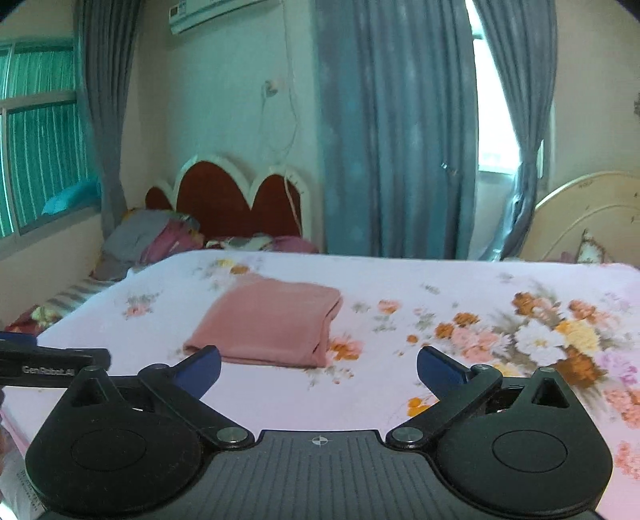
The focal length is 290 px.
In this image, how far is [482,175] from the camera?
141.8 centimetres

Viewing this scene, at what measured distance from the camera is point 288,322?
0.534m

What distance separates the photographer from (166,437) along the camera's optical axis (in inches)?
2.00

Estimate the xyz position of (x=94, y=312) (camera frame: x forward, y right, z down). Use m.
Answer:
(0.596, -0.564, 0.092)

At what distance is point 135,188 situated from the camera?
6.590 ft

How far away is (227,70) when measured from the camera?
5.213 ft

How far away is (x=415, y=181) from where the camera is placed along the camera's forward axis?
4.821ft

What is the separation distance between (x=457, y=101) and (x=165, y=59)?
6.916 ft

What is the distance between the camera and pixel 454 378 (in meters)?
0.097

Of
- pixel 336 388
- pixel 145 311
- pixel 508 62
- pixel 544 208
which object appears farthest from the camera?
pixel 544 208

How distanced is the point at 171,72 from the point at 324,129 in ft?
4.564

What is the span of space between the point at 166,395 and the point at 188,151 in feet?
7.360

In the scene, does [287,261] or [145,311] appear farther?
[287,261]

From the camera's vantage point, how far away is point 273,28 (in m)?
1.391

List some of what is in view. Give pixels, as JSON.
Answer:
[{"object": "cream headboard", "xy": [592, 216]}]

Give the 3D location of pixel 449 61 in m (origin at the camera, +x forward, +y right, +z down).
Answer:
(1.126, 0.679, -1.105)

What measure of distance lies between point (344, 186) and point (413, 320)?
1184 mm

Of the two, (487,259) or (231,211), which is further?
(231,211)
